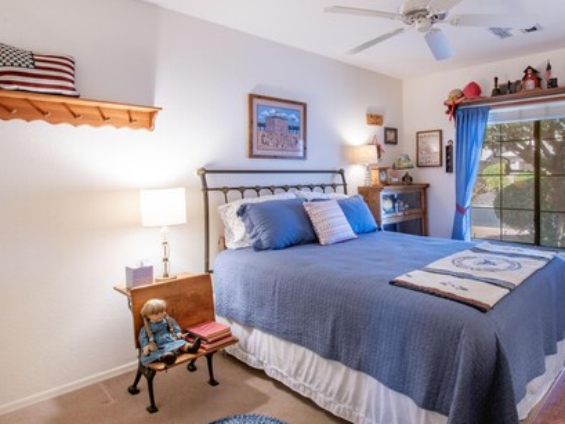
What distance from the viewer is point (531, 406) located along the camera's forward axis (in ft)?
6.27

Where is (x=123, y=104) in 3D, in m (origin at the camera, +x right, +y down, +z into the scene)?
(-1.05, -0.74, 2.83)

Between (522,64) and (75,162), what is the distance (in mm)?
4183

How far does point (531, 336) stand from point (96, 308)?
8.76ft

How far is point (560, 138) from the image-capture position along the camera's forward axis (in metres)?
3.67

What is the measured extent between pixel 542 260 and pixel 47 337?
10.2 feet

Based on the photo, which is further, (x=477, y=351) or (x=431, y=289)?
(x=431, y=289)

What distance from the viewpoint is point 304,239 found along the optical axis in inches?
121

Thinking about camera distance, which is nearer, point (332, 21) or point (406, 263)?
point (406, 263)

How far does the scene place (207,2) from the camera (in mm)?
2856

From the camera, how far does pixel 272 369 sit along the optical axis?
2640 millimetres

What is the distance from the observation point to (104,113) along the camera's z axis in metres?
2.80

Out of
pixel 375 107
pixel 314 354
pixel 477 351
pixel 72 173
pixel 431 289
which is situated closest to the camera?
pixel 477 351

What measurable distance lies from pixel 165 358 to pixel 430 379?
4.84 feet

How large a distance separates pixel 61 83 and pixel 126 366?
6.34 ft

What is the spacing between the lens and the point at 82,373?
287 centimetres

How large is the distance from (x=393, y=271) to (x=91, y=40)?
246 cm

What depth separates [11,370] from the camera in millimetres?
2654

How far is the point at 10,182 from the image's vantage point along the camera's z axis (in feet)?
8.43

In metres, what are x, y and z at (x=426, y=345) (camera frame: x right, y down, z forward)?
(0.64, 0.58, 1.68)

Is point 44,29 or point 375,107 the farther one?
point 375,107

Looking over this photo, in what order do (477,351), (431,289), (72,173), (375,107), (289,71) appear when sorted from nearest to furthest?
(477,351) → (431,289) → (72,173) → (289,71) → (375,107)

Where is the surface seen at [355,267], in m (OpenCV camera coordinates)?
(0.45, 0.33, 2.35)
